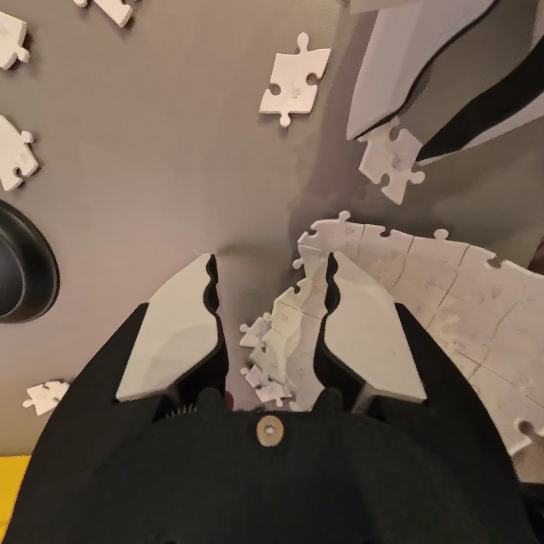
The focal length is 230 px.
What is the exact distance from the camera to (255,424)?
50 millimetres

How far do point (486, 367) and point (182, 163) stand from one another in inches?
7.53

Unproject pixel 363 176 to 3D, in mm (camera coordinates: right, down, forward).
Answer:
(53, -56, 133)

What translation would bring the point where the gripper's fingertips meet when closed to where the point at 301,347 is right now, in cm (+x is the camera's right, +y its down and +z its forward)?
(2.0, 6.1, 1.1)

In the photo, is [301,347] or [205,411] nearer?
[205,411]

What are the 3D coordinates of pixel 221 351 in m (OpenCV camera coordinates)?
(-0.016, 0.025, 0.072)

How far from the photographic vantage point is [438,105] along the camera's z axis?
121 millimetres

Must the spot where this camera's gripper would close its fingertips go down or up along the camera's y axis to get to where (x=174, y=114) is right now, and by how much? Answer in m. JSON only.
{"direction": "up", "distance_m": 0.076}

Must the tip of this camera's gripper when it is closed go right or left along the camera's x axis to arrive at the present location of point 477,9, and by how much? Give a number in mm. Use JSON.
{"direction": "right", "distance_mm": 46}

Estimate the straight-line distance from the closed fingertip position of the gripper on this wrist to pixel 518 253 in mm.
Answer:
156

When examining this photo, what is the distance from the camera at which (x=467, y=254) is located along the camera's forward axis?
0.110 m

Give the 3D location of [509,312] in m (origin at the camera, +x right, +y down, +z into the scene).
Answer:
(0.106, 0.018, 0.102)

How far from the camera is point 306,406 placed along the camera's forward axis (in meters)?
0.157

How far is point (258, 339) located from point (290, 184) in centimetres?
10.7

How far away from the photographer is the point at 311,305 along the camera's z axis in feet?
0.490

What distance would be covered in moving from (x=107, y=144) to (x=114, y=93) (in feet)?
0.086

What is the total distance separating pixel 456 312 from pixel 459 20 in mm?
116

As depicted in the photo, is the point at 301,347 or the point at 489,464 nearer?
the point at 489,464

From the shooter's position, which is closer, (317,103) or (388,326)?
(388,326)

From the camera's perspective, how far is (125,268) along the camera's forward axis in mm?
153

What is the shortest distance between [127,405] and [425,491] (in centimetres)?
6.6

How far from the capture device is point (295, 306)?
0.151m

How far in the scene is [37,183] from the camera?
0.449 ft

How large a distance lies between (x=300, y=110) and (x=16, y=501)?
0.163 metres

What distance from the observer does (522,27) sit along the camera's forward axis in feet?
0.362

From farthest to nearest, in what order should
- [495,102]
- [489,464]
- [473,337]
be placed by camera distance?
[473,337] > [495,102] > [489,464]

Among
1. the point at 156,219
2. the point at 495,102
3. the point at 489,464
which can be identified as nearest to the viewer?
the point at 489,464
